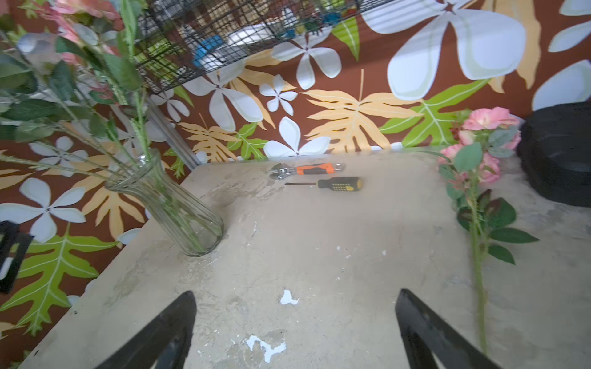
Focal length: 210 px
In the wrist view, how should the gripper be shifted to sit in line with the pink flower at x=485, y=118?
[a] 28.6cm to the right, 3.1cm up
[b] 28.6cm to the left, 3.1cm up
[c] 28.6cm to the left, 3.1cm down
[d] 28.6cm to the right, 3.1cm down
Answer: a
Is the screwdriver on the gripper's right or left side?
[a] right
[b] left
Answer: a
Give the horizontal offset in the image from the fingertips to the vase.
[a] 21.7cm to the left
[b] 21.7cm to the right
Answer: a
